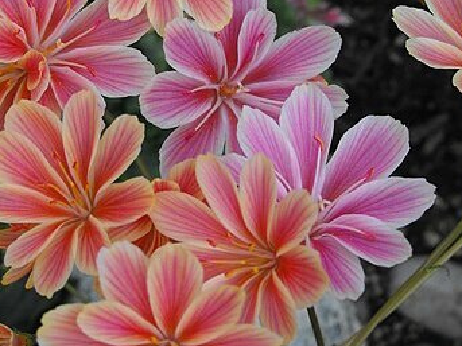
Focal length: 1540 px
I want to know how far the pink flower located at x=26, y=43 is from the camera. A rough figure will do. About 209 millimetres.
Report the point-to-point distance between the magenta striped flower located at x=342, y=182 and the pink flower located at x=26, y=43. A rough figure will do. 47 millimetres
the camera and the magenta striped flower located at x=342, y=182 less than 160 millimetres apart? no
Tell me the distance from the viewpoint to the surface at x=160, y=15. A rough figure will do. I'd say 209 millimetres.
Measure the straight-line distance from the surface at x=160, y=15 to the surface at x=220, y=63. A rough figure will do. Estimated: 11 millimetres.
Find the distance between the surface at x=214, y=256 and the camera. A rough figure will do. Approximately 197 millimetres.
